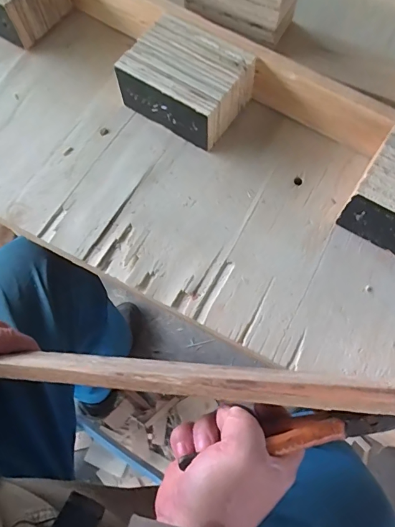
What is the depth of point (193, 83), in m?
0.43
